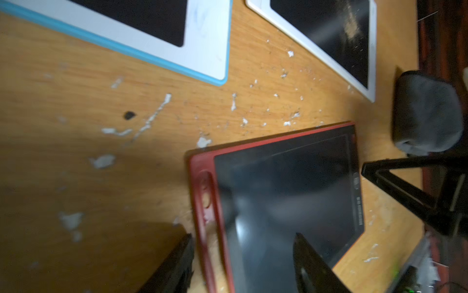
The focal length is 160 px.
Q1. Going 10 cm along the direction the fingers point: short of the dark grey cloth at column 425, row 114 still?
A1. yes

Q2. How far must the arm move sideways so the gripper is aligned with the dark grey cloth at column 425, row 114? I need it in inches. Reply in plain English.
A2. For the fingers to line up with the dark grey cloth at column 425, row 114, the hand should shift 13.6 in right.

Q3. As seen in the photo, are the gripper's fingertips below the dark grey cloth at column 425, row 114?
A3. Yes.

